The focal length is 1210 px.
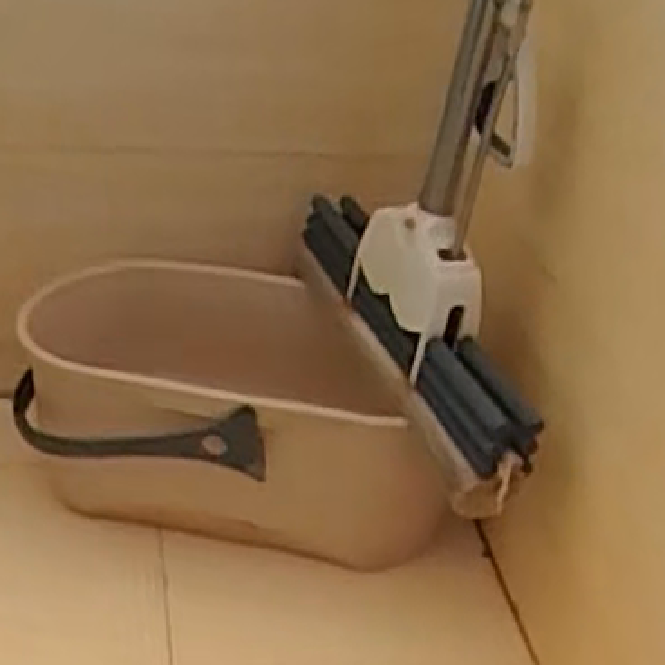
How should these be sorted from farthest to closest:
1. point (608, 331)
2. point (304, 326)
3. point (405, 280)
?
point (304, 326) → point (405, 280) → point (608, 331)

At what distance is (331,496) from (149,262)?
1.065ft

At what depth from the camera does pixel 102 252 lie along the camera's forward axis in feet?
3.91

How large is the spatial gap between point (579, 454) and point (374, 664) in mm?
234

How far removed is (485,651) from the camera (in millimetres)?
981

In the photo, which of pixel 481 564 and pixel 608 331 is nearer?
pixel 608 331

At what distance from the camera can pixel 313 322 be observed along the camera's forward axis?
3.702 feet

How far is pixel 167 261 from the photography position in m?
1.20

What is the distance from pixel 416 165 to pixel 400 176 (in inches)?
0.77

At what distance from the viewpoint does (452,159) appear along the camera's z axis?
1.02 meters

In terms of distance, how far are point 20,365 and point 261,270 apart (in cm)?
26.8

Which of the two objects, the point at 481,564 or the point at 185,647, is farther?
the point at 481,564

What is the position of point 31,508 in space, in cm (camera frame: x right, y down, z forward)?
(-28.1, 16.5, 110.7)

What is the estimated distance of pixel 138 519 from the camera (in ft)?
3.55

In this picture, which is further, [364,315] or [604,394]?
[364,315]

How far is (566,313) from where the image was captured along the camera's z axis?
0.96m

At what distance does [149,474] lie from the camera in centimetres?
103.3

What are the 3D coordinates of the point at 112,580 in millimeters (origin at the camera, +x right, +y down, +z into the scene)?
(-188, 213, 1018)

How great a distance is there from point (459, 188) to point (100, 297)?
1.253 feet

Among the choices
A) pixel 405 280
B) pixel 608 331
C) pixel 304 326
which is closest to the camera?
pixel 608 331

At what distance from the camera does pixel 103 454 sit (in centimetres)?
102.3

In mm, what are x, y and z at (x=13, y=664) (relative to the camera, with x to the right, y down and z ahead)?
(-252, 263, 929)

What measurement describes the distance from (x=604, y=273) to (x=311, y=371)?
29.9 cm
